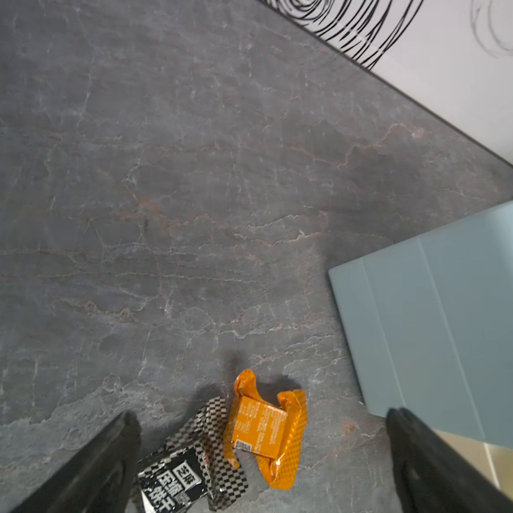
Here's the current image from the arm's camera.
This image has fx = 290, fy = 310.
- Tell me the along-axis distance from the gripper's tips to the orange packet @ x=246, y=428.
[A] 152 mm
[B] 71 mm
- [B]
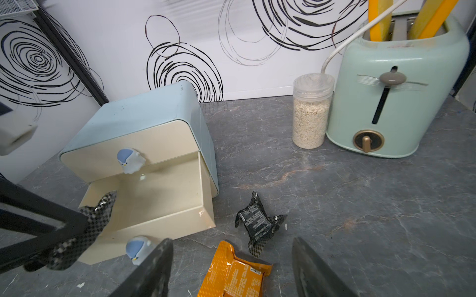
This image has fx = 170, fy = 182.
- Tell me the along-axis distance from the gripper's tips to the orange cookie packet @ x=233, y=279.
[A] 112 mm
[B] 26 mm
[C] 54 mm
[D] 232 mm
- [C]
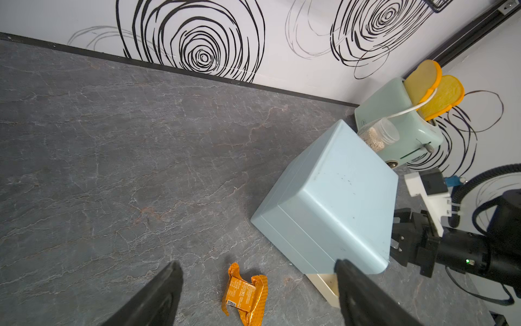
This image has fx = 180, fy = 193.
- Tell me the along-axis distance from the gripper's tips to the orange cookie packet @ x=245, y=295.
[A] 49 mm
[B] 94 mm
[C] 354 mm
[D] 183 mm
- [B]
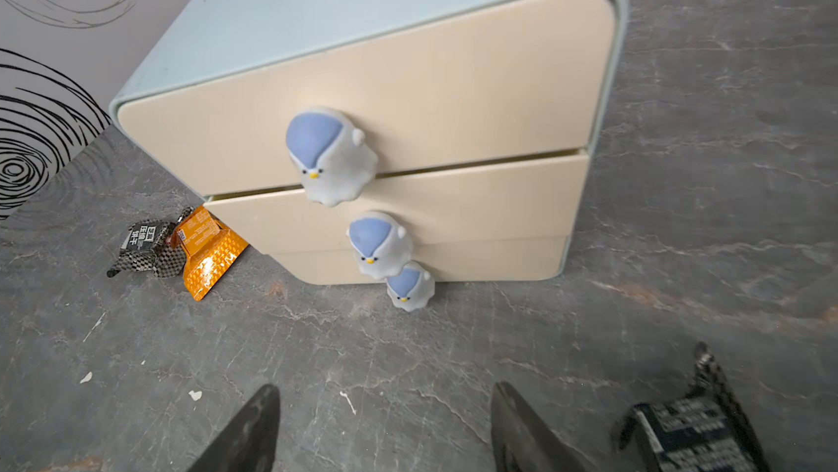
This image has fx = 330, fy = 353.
- Tell me the along-axis distance from the gripper's tips to the drawer @ x=476, y=87.
[A] 82 mm
[B] 40 mm
- [B]
